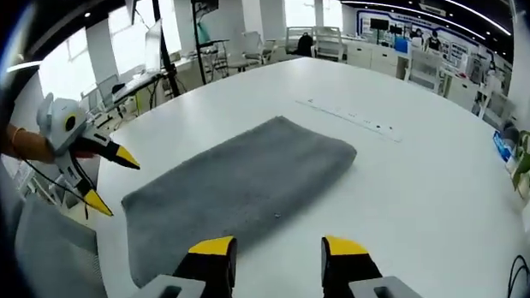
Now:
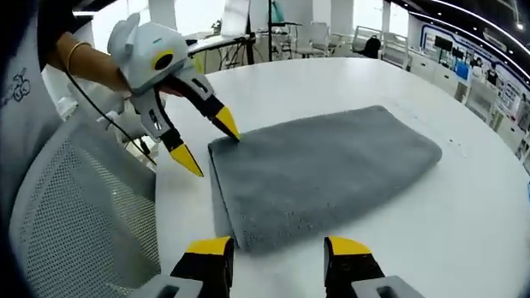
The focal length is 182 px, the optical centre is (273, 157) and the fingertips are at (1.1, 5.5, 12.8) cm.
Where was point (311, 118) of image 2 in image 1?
[210, 150]
